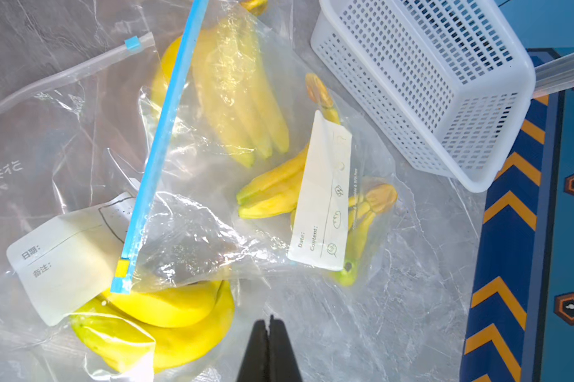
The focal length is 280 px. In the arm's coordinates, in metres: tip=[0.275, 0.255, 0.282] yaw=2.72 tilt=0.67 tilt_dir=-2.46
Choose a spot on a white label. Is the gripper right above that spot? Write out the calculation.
White label: pixel (318, 241)
Where the gripper would land: (197, 246)
Error right in the picture: about 0.095 m
Error up in the picture: about 0.016 m
Picture right, in the arm's axes = (cos(yaw), sin(yaw)) = (cos(2.72), sin(2.72)) = (-0.912, 0.409)
Picture up, in the arm's axes = (-sin(yaw), cos(yaw)) = (-0.409, -0.912)
Move = error right * picture right + error up * picture up = 0.095 * (-0.912, 0.409) + 0.016 * (-0.409, -0.912) = (-0.093, 0.024) m
Goal = tip + move = (0.275, 0.255) + (-0.093, 0.024) = (0.182, 0.279) m
Length of the move = sqrt((-0.093)^2 + 0.024^2) = 0.096 m
Lined up (within 0.02 m)? 0.096 >= 0.02, so no
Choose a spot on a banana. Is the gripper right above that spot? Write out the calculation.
Banana: pixel (174, 307)
Where the gripper would land: (197, 246)
Error right in the picture: about -0.026 m
Error up in the picture: about -0.041 m
Picture right, in the arm's axes = (cos(yaw), sin(yaw)) = (cos(2.72), sin(2.72)) = (-0.912, 0.409)
Picture up, in the arm's axes = (-sin(yaw), cos(yaw)) = (-0.409, -0.912)
Move = error right * picture right + error up * picture up = -0.026 * (-0.912, 0.409) + (-0.041) * (-0.409, -0.912) = (0.040, 0.027) m
Goal = tip + move = (0.275, 0.255) + (0.040, 0.027) = (0.315, 0.282) m
Length of the move = sqrt(0.040^2 + 0.027^2) = 0.048 m
Lined up (within 0.02 m)? 0.048 >= 0.02, so no
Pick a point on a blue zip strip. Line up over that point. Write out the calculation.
Blue zip strip: pixel (121, 284)
Where the gripper would land: (197, 246)
Error right in the picture: about -0.069 m
Error up in the picture: about -0.018 m
Picture right, in the arm's axes = (cos(yaw), sin(yaw)) = (cos(2.72), sin(2.72)) = (-0.912, 0.409)
Picture up, in the arm's axes = (-sin(yaw), cos(yaw)) = (-0.409, -0.912)
Move = error right * picture right + error up * picture up = -0.069 * (-0.912, 0.409) + (-0.018) * (-0.409, -0.912) = (0.070, -0.012) m
Goal = tip + move = (0.275, 0.255) + (0.070, -0.012) = (0.345, 0.243) m
Length of the move = sqrt(0.070^2 + (-0.012)^2) = 0.071 m
Lined up already (within 0.02 m)? 0.071 >= 0.02, so no
